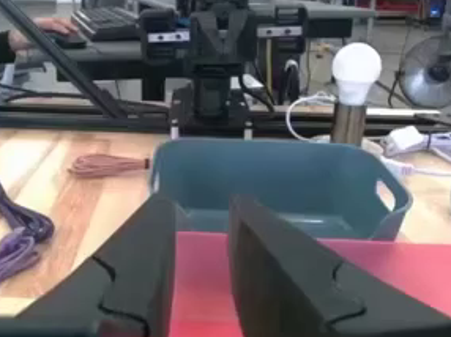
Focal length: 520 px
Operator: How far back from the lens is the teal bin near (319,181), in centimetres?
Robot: 50
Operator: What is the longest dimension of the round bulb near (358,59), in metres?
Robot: 0.07
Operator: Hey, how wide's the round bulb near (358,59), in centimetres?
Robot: 5
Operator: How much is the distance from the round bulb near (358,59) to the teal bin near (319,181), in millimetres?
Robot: 197
